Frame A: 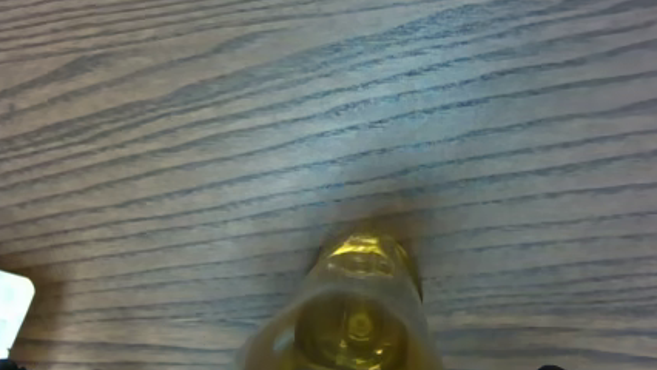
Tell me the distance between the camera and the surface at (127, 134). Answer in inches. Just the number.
8.4
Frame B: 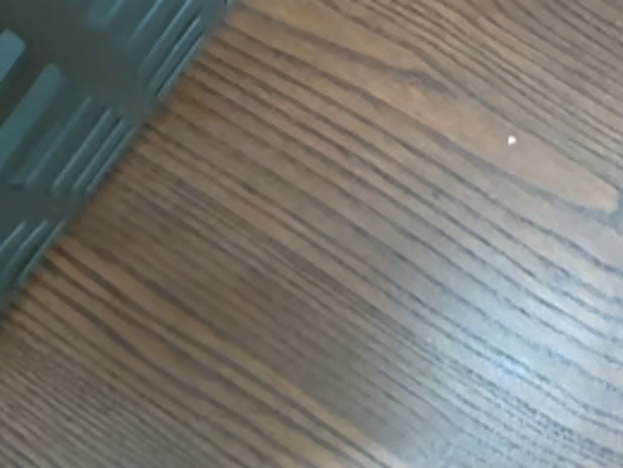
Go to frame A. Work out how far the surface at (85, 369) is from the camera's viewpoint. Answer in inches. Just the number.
8.5
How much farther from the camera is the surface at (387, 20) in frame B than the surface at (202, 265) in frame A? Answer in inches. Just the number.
3.1
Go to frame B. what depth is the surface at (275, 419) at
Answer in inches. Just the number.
11.1
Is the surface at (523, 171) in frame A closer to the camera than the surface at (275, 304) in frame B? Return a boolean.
true
